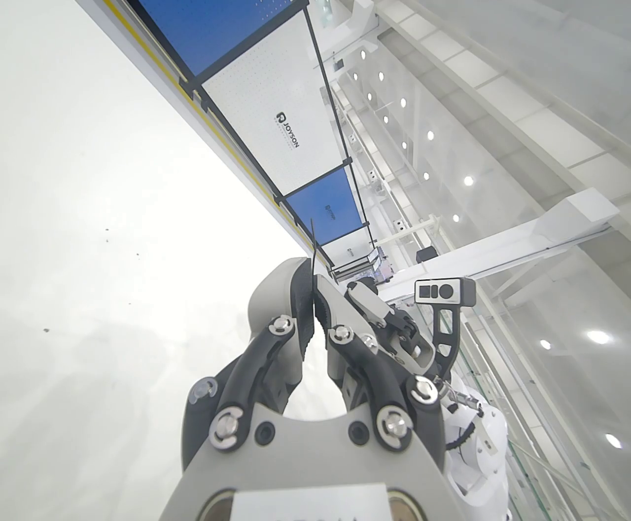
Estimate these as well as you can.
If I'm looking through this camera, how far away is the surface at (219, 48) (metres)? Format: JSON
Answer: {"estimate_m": 1.61}
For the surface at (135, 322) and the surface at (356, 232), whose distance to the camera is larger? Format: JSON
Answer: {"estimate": "surface at (356, 232)"}
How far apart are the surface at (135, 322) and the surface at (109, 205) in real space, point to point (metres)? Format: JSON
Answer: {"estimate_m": 0.11}
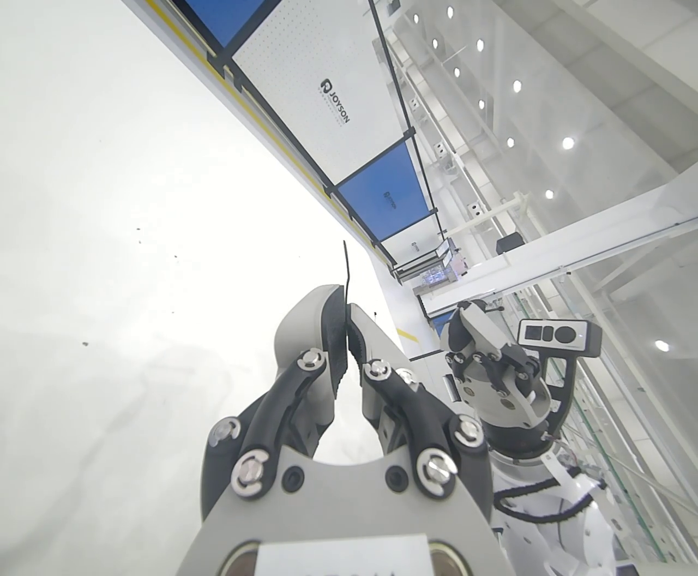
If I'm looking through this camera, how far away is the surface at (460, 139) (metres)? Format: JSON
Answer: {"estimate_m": 4.73}
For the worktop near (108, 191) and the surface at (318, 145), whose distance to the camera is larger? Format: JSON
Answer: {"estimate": "surface at (318, 145)"}
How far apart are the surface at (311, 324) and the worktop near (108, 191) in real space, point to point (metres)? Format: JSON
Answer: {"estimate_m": 0.19}
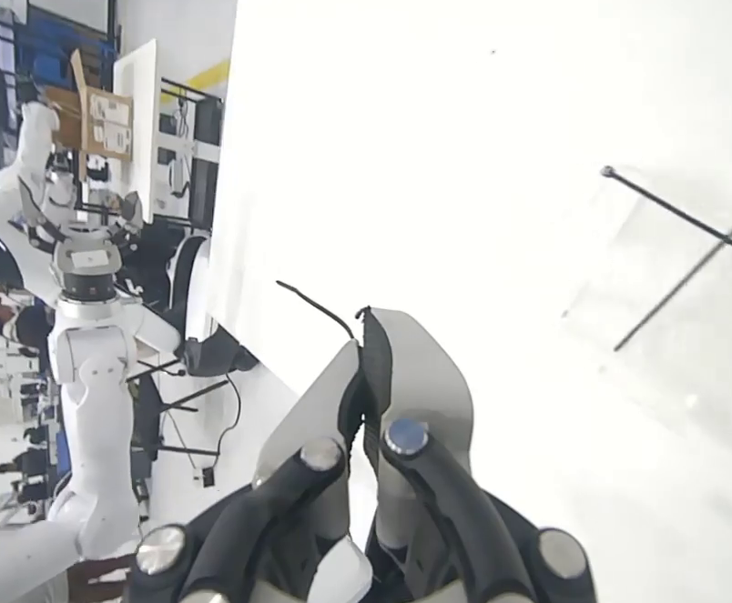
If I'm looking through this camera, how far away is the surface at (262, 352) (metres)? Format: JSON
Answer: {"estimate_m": 0.59}
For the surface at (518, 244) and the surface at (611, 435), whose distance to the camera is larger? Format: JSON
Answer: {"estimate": "surface at (518, 244)"}
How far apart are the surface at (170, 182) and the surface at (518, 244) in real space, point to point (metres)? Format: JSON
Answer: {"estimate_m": 3.04}
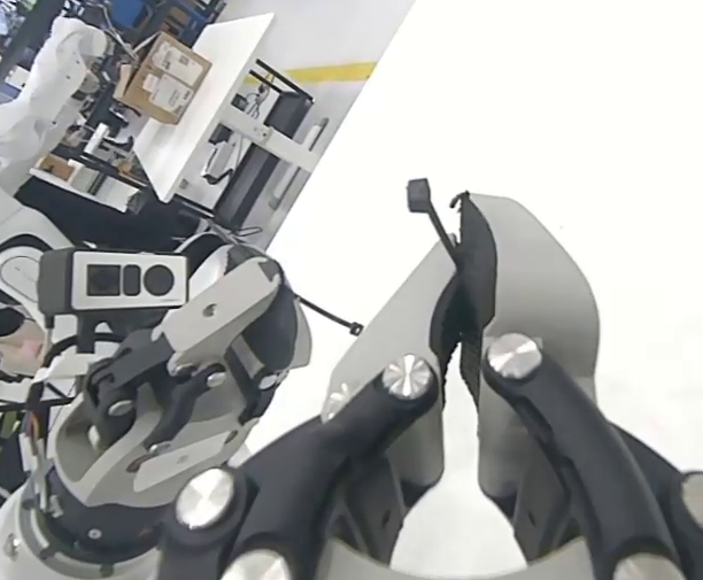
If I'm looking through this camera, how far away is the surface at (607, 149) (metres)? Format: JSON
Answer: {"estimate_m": 0.29}
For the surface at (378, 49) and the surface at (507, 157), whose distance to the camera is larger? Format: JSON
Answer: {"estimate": "surface at (378, 49)"}
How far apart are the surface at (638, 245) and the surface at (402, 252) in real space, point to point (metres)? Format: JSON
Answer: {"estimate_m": 0.20}
